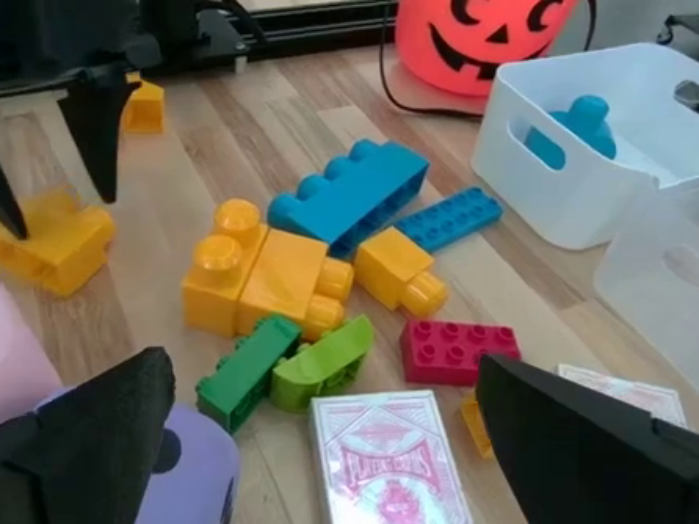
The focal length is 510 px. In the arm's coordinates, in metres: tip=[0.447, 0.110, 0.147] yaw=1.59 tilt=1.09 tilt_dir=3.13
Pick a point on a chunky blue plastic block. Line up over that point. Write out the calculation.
Chunky blue plastic block: at (345, 203)
Spot straight below the gripper: below the picture
Gap right in the picture ≈ 0.043 m
Gap up in the picture ≈ 0.214 m
Picture right, in the arm's axes = (cos(yaw), sin(yaw)) = (cos(1.59), sin(1.59)) = (-0.019, 1.000)
Picture up, in the arm's axes = (-sin(yaw), cos(yaw)) = (-1.000, -0.019)
Move = gap right × picture right + gap up × picture up = 0.043 × (-0.019, 1.000) + 0.214 × (-1.000, -0.019) = (-0.215, 0.039) m
New position = tip + move = (0.447, 0.110) + (-0.215, 0.039) = (0.232, 0.149) m
Distance to move = √((-0.215)² + 0.039²) = 0.219 m
Lined up before the move (within 0.02 m)? 0.219 ≥ 0.02, so no
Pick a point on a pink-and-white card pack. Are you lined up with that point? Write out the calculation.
Pink-and-white card pack: at (397, 509)
Spot straight below the gripper: below the picture
Gap right in the picture ≈ 0.052 m
Gap up in the picture ≈ 0.020 m
Picture right, in the arm's axes = (cos(yaw), sin(yaw)) = (cos(1.59), sin(1.59)) = (-0.019, 1.000)
Picture up, in the arm's axes = (-sin(yaw), cos(yaw)) = (-1.000, -0.019)
Move = gap right × picture right + gap up × picture up = 0.052 × (-0.019, 1.000) + 0.020 × (-1.000, -0.019) = (-0.021, 0.052) m
New position = tip + move = (0.447, 0.110) + (-0.021, 0.052) = (0.426, 0.162) m
Distance to move = √((-0.021)² + 0.052²) = 0.056 m
Lined up (within 0.02 m)? 0.056 ≥ 0.02, so no
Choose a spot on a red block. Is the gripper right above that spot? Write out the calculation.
Red block: at (442, 345)
Spot straight below the gripper: below the picture
Gap right in the picture ≈ 0.092 m
Gap up in the picture ≈ 0.109 m
Picture right, in the arm's axes = (cos(yaw), sin(yaw)) = (cos(1.59), sin(1.59)) = (-0.019, 1.000)
Picture up, in the arm's axes = (-sin(yaw), cos(yaw)) = (-1.000, -0.019)
Move = gap right × picture right + gap up × picture up = 0.092 × (-0.019, 1.000) + 0.109 × (-1.000, -0.019) = (-0.111, 0.090) m
New position = tip + move = (0.447, 0.110) + (-0.111, 0.090) = (0.336, 0.200) m
Distance to move = √((-0.111)² + 0.090²) = 0.143 m
Lined up (within 0.02 m)? 0.143 ≥ 0.02, so no
